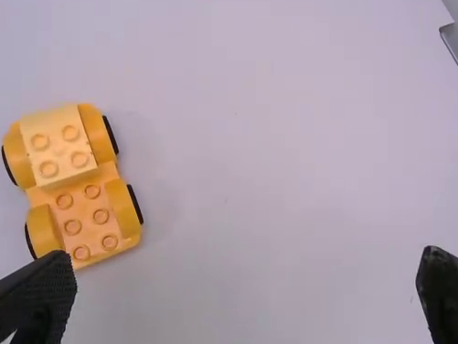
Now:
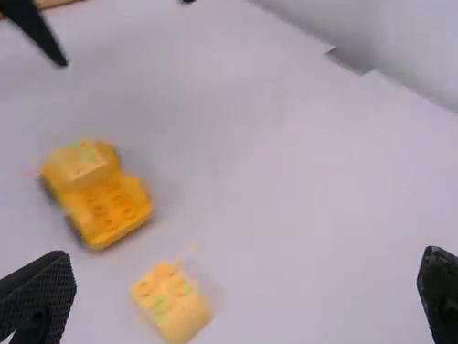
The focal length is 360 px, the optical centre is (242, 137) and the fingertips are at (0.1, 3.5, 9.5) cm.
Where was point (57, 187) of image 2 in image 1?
[18, 180]
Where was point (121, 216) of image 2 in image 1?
[99, 243]
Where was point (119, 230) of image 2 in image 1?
[91, 262]
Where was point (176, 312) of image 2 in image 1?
out of view
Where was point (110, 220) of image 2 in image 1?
[83, 245]
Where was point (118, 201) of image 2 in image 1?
[99, 219]
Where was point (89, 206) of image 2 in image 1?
[58, 218]
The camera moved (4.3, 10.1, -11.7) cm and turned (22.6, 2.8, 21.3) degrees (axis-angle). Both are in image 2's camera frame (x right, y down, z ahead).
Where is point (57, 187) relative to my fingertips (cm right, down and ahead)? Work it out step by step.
In image 1: (18, 180)
Lens distortion: small
With the camera's turn undone = (18, 180) rotated by (-22.6, -2.8, -21.3) degrees = (14, 450)
Shift in y = 450 - 187 = 263 px
Pixels from centre = 450 - 137 = 313 px
Depth = (focal length * move down - pixels from centre * move ahead) / shift = (360 * 10.1 - 313 * (-11.7)) / 263 = (3636 - (-3662.1)) / 263 = 7298.1 / 263 = 27.7 cm
Right of the camera: about -14.4 cm
Down from the camera: about 3.8 cm
From the fingertips = (right, down, depth) - fingertips = (-14.4, 3.8, 27.7) - (0.1, 3.5, 9.5) = (-14.5, 0.3, 18.2) cm
Between the fingers? no
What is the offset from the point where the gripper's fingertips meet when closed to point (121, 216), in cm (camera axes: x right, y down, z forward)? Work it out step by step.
In image 1: (99, 243)
Lens distortion: small
With the camera's turn undone = (99, 243) rotated by (-22.6, -2.8, -21.3) degrees = (130, 499)
Shift in y = 499 - 216 = 283 px
Pixels from centre = 499 - 137 = 362 px
Depth = (focal length * move down - pixels from centre * move ahead) / shift = (360 * 10.1 - 362 * (-11.7)) / 283 = (3636 - (-4235.4)) / 283 = 7871.4 / 283 = 27.8 cm
Right of the camera = (x - centre x) * depth / focal length = (121 - 242) * 27.8 / 360 = -9.3 cm
Down from the camera = (y - centre y) * depth / focal length = (216 - 137) * 27.8 / 360 = 6.1 cm
From the fingertips = (right, down, depth) - fingertips = (-9.3, 6.1, 27.8) - (0.1, 3.5, 9.5) = (-9.4, 2.6, 18.3) cm
Between the fingers? no
